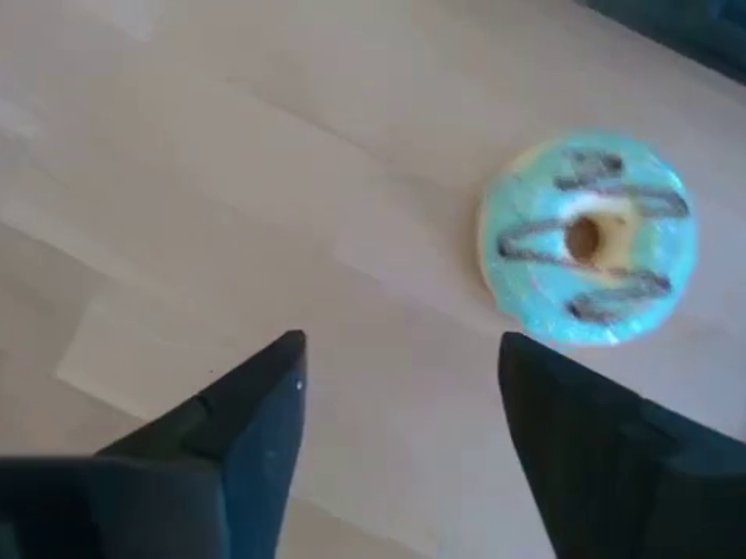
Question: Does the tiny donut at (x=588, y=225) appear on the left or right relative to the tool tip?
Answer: Right.

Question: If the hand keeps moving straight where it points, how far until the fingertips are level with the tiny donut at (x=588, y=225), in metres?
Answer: 0.085 m.

